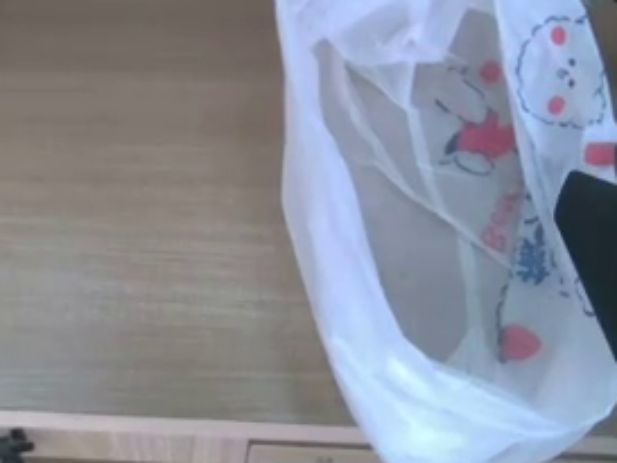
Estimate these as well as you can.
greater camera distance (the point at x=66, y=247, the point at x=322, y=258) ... The point at x=66, y=247
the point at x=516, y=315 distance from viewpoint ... 18 inches
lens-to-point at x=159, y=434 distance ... 16 inches
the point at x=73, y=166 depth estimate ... 19 inches
